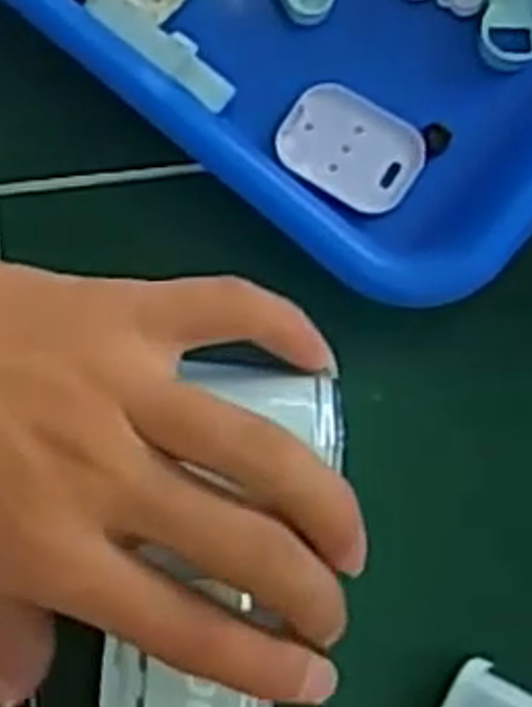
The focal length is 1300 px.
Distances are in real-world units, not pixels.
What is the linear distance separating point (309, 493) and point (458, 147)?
134 millimetres

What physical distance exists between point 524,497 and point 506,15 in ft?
0.452

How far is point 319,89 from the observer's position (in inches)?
14.77

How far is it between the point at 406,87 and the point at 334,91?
0.023m

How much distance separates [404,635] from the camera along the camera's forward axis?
1.162 feet

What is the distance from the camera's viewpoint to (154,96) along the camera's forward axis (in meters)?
0.354

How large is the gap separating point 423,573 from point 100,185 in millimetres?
141

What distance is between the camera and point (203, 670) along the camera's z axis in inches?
11.43

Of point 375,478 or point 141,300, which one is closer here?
point 141,300

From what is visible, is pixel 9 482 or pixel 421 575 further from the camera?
pixel 421 575

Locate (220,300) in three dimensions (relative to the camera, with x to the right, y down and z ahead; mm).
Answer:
(-11, -12, 301)

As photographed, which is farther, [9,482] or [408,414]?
[408,414]

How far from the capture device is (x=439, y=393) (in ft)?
1.210

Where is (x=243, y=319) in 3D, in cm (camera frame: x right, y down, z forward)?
(-0.5, -0.8, 30.3)

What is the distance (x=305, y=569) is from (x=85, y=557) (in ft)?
0.160

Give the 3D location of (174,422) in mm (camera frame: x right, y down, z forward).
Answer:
(-20, 15, 279)

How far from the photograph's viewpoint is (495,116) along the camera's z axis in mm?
376

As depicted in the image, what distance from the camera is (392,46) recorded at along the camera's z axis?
38.5 cm

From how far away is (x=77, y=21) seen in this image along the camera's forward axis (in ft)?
1.177

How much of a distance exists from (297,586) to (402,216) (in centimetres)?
12.3

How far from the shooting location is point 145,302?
294 mm
